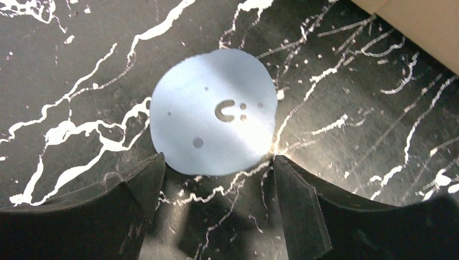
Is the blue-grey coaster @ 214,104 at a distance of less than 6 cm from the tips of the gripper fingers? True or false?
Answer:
true
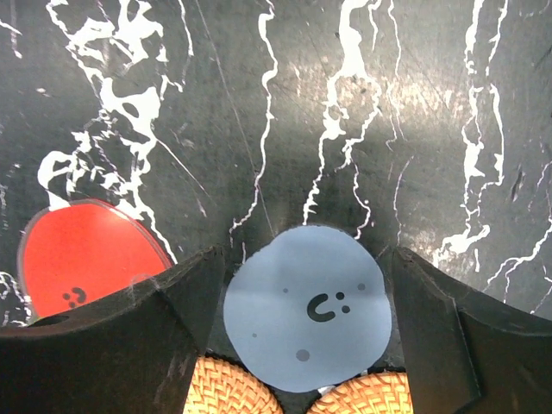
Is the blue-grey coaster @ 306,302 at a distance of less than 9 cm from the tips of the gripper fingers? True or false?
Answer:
true
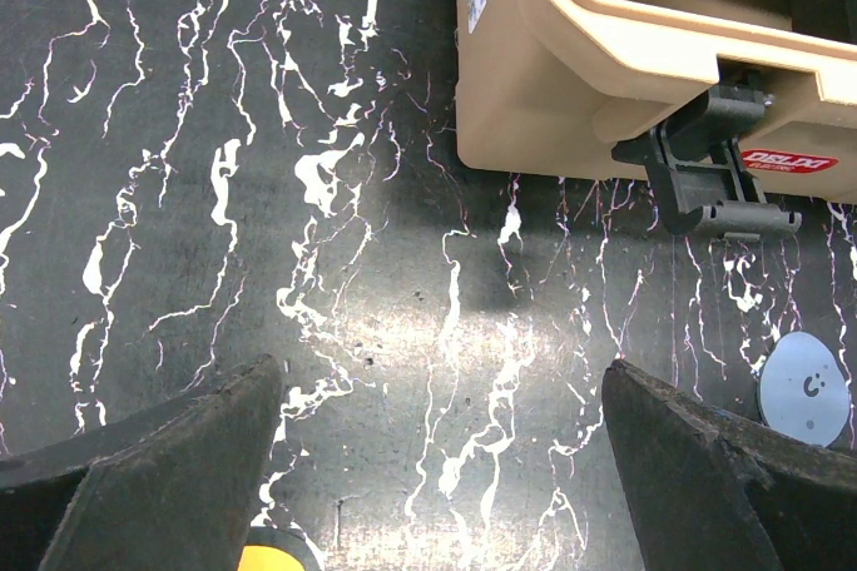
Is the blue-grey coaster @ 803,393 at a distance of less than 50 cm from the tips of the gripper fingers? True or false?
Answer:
true
